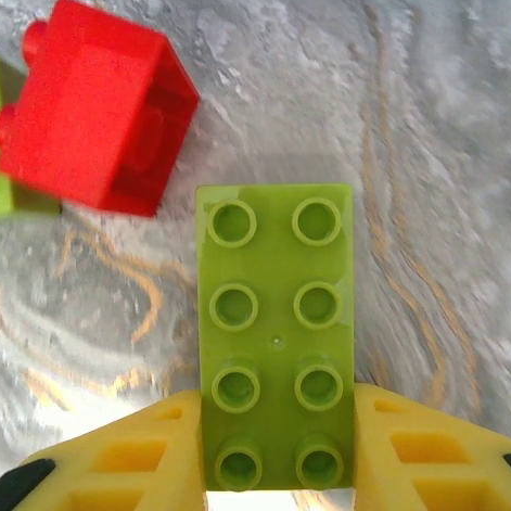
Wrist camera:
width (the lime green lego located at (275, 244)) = 0.03m
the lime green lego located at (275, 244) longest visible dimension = 0.06m
